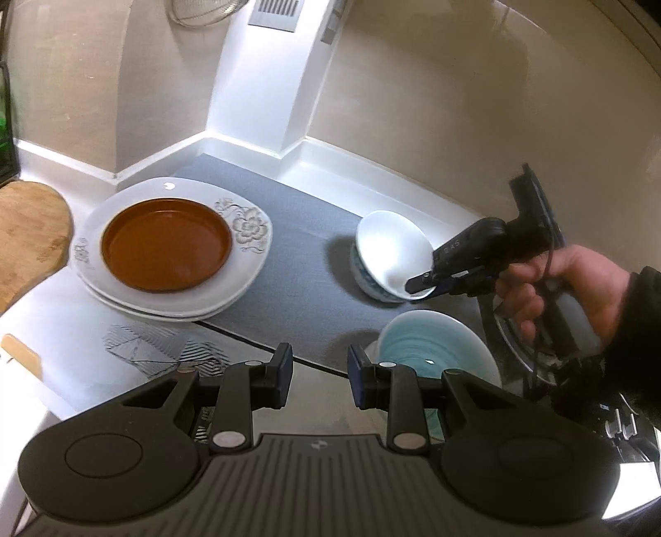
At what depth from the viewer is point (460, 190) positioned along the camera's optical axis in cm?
57.2

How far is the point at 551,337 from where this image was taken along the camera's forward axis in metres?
0.204

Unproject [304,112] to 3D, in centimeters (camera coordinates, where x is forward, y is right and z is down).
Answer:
(49.2, -2.8, -29.0)

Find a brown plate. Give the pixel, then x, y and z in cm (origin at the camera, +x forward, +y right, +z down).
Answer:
(165,244), at (29.8, -16.3, -3.5)

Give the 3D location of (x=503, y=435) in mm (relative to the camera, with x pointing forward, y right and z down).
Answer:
(55, 42, 36)

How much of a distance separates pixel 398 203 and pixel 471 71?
1.014 feet

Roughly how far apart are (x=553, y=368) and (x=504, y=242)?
293 mm

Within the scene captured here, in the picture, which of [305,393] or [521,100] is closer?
[305,393]

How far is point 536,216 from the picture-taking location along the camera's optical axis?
0.213 meters

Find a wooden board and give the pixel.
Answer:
(29, 236)

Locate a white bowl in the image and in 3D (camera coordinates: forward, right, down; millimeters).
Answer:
[393, 248], at (375, 90, -36)

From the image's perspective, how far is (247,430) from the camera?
0.210 ft

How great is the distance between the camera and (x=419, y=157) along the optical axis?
1.815 ft

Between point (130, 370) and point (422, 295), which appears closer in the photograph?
point (130, 370)

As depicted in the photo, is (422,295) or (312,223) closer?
(422,295)

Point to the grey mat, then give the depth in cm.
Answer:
(289, 231), 40.6 cm

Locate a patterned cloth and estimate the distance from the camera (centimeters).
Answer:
(165, 351), 22.8 centimeters

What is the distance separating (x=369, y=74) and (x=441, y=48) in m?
0.147

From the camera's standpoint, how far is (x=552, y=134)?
0.437 meters

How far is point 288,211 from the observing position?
43.5cm

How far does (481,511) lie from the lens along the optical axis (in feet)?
0.120

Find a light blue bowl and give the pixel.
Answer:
[430, 347]

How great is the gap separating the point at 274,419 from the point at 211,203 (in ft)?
0.855
